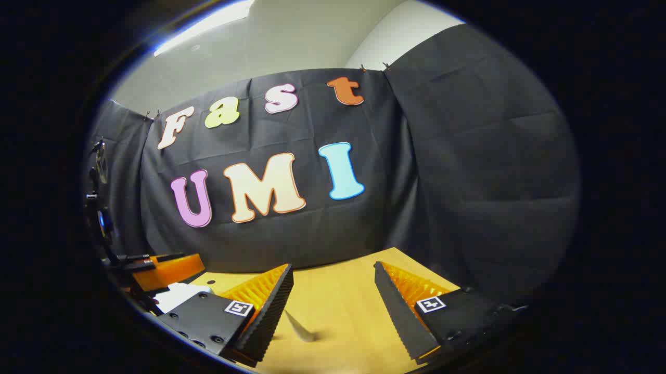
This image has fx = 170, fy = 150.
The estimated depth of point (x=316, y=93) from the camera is 82 cm.
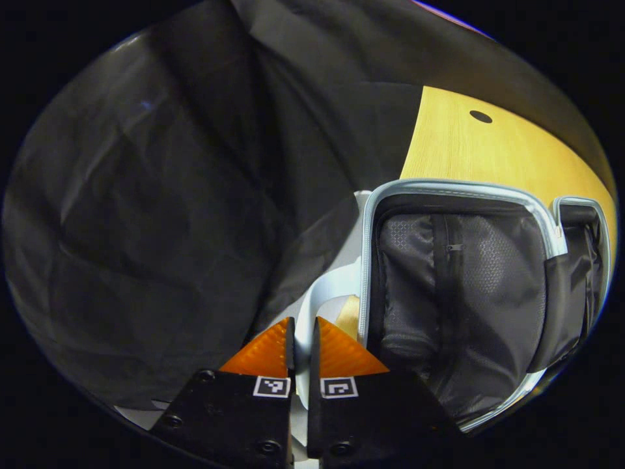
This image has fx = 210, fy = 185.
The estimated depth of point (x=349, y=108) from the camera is 53 cm.
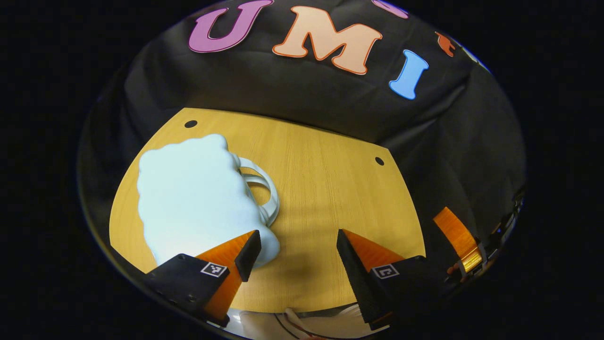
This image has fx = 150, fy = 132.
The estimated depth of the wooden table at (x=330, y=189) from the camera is 44 cm.
